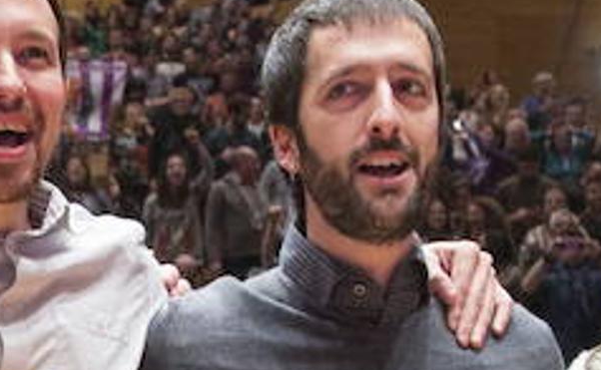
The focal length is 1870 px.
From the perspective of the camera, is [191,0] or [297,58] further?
[191,0]

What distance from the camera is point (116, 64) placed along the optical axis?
13740 mm

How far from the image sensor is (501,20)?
19.4 meters

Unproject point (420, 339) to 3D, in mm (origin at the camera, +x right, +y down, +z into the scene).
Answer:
(194, 249, 3015)

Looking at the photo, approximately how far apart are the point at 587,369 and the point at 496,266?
6944 mm

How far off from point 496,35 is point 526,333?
16.4 m

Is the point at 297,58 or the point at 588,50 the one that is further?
the point at 588,50

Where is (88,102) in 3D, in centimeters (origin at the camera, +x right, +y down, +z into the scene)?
(-151, -59, 1343)

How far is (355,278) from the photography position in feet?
9.75

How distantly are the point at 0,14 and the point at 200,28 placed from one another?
565 inches

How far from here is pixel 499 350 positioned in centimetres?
305

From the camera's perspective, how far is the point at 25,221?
2.97m

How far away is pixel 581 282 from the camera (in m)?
9.19

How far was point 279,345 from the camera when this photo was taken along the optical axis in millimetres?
2969

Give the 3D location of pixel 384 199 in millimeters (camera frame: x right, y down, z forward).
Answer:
(130, 23, 2897)

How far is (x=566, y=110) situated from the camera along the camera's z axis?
1347 centimetres

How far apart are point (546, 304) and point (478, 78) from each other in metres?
9.99

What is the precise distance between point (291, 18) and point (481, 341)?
0.62 m

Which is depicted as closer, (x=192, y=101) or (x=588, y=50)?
(x=192, y=101)

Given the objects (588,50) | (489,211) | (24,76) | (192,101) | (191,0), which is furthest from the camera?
(191,0)

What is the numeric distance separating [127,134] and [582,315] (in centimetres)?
457

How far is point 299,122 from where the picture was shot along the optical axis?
2.99 meters

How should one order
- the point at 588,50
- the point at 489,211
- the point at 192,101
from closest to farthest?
1. the point at 489,211
2. the point at 192,101
3. the point at 588,50
